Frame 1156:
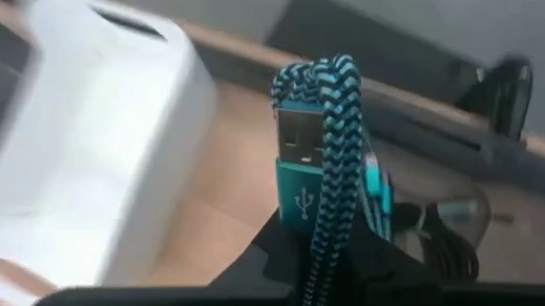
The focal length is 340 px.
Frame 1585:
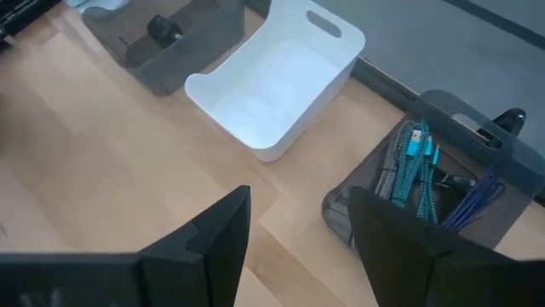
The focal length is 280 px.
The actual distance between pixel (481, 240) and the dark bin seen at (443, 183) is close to seven centimetres.
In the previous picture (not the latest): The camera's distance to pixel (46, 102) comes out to twenty-seven centimetres.
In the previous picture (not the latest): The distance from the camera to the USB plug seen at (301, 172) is eight centimetres.
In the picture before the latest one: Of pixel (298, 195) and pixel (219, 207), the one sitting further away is pixel (219, 207).
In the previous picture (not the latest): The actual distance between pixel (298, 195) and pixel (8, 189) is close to twenty-eight centimetres.
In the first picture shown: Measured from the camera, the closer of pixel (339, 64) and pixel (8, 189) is pixel (339, 64).
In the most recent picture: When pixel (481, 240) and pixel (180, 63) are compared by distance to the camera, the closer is pixel (481, 240).
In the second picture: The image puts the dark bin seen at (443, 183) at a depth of thirty-two centimetres.
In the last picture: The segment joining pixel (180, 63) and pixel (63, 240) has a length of twenty-eight centimetres.
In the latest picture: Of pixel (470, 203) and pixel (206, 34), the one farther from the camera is pixel (206, 34).
